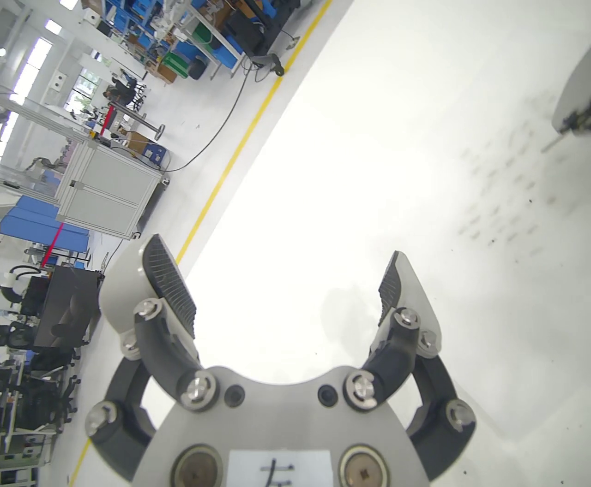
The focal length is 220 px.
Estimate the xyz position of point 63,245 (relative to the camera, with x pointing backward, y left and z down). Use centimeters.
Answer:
(-518.6, 561.6, 0.2)

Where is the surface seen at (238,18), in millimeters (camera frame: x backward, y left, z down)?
(-1583, 384, -1744)

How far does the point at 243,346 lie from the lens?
0.946 feet

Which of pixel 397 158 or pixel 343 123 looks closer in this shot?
pixel 397 158

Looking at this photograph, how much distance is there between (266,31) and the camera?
176.6 cm

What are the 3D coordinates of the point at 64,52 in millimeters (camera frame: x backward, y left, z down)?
(-4199, 4906, -4240)

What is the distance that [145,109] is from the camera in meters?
5.441

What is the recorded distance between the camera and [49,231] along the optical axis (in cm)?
517.3

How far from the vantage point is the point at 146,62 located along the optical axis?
501.0 centimetres

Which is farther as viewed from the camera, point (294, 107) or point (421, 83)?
point (294, 107)

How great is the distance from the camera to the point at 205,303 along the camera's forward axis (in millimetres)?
366

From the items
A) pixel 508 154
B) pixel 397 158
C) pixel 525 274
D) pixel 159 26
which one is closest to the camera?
pixel 525 274

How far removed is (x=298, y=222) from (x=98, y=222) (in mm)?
3218

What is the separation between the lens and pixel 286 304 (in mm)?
264

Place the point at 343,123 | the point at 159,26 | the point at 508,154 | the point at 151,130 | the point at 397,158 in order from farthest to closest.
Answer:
the point at 151,130
the point at 159,26
the point at 343,123
the point at 397,158
the point at 508,154

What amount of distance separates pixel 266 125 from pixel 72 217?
2.435 m

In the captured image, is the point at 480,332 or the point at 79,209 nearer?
the point at 480,332

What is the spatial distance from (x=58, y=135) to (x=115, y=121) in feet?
7.887

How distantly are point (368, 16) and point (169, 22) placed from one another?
2830 millimetres

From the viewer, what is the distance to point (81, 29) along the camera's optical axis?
4.167 metres

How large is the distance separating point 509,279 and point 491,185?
0.075 meters

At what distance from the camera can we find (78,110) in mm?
4878

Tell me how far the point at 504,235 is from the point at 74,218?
11.193 ft
